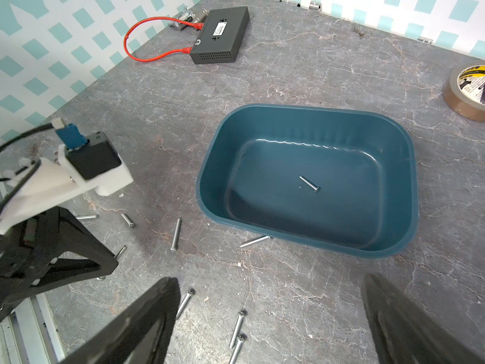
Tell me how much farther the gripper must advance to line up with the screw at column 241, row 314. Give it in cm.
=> Around 8.5 cm to go.
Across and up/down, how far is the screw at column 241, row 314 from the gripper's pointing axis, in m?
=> Go 0.036 m left and 0.155 m down.
